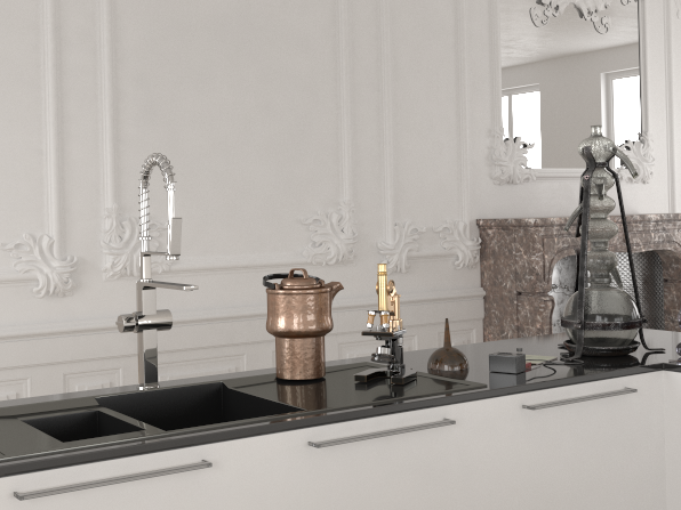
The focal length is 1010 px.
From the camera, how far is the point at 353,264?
5769 millimetres

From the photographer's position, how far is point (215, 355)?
5266 mm

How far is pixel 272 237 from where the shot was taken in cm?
546

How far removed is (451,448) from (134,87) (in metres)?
3.21

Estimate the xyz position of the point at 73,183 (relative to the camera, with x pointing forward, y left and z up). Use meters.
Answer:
(4.81, 1.29, 0.35)

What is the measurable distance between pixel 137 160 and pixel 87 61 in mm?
545

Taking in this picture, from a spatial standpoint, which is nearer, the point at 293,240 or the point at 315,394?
the point at 315,394

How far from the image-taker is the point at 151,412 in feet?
8.03

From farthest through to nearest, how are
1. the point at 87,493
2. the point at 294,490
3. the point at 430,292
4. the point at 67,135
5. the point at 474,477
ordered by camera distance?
the point at 430,292, the point at 67,135, the point at 474,477, the point at 294,490, the point at 87,493

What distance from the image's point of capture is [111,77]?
4875mm

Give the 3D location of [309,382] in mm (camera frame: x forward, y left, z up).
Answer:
(2563, 80, -322)

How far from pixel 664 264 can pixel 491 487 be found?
15.8 feet

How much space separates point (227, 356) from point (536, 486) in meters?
3.02

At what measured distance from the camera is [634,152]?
711 cm

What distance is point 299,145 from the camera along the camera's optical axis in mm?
5548

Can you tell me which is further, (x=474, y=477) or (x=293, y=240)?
(x=293, y=240)

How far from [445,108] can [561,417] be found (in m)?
3.83

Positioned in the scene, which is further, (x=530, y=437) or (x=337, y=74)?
(x=337, y=74)

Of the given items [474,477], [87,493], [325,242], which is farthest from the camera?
[325,242]

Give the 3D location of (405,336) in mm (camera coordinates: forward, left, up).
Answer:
(5989, -377, -474)

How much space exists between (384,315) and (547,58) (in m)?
4.56

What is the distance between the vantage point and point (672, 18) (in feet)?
24.1

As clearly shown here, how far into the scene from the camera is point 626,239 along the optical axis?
294 cm
